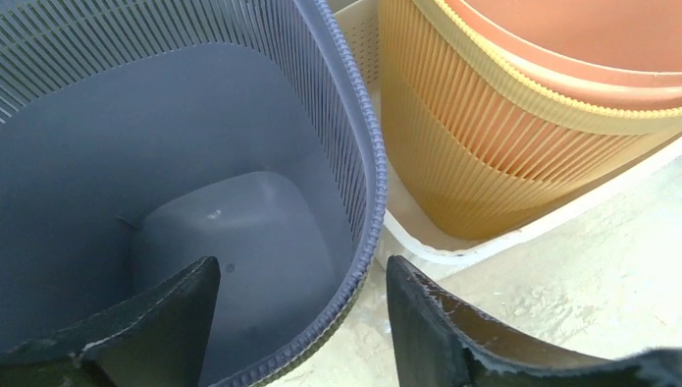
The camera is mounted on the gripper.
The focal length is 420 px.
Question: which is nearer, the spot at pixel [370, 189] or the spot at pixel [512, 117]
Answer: The spot at pixel [370, 189]

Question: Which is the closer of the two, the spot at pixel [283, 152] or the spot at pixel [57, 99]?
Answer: The spot at pixel [57, 99]

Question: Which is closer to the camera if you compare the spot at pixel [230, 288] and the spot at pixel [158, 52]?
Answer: The spot at pixel [158, 52]

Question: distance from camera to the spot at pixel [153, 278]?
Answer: ~0.440 meters

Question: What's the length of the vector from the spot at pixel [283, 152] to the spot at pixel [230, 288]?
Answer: ~0.160 meters

